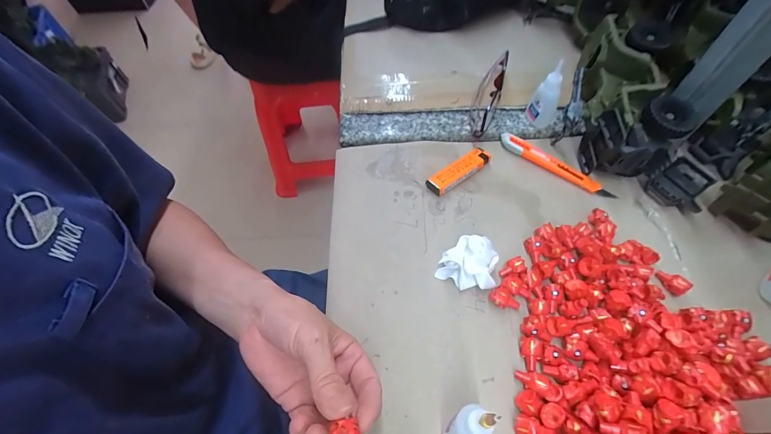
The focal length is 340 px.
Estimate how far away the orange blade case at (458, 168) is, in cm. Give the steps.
Opposite edges: (429, 189), (486, 151)
True span across the line of sight ≈ 7.8 cm
Span in pixels = √((486 − 429)² + (189 − 151)²) = 69 px
Depth = focal length × true span ÷ span in pixels = 340 × 7.8 ÷ 69 = 38.4 cm
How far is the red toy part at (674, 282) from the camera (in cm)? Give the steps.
Opposite edges: (657, 271), (686, 292)
True span across the line of sight ≈ 3.3 cm
Span in pixels = √((686 − 657)² + (292 − 271)²) = 36 px
Depth = focal length × true span ÷ span in pixels = 340 × 3.3 ÷ 36 = 31.2 cm
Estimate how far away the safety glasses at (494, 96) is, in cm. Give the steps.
Opposite edges: (507, 50), (474, 137)
True span across the line of sight ≈ 11.8 cm
Span in pixels = √((507 − 474)² + (137 − 50)²) = 93 px
Depth = focal length × true span ÷ span in pixels = 340 × 11.8 ÷ 93 = 43.1 cm
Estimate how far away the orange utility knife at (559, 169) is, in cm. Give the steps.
Opposite edges: (500, 137), (617, 197)
True span across the line of sight ≈ 15.0 cm
Span in pixels = √((617 − 500)² + (197 − 137)²) = 131 px
Depth = focal length × true span ÷ span in pixels = 340 × 15.0 ÷ 131 = 38.9 cm
